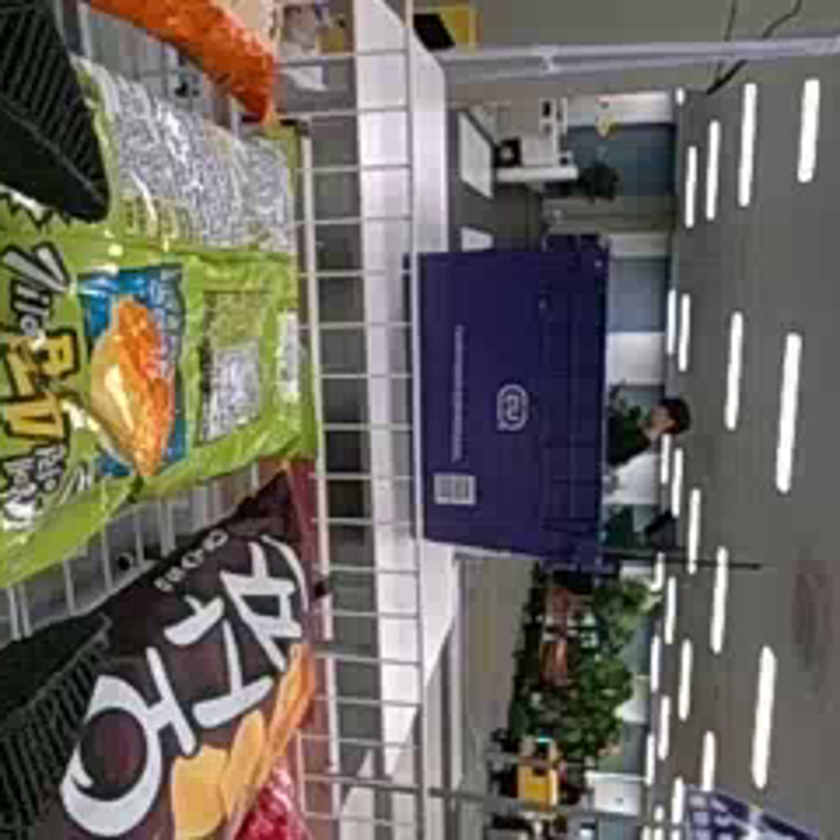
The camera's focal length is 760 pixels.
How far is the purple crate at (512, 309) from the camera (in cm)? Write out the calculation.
Real span ≈ 49.1 cm
Edge pixels: (514, 253), (514, 551)
Span in pixels = 551 - 253 = 298 px
Distance = focal length * real span / span in pixels = 760 * 49.1 / 298 = 125.2 cm
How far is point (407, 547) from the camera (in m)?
1.339
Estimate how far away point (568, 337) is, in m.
1.182
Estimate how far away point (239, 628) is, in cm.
30.5
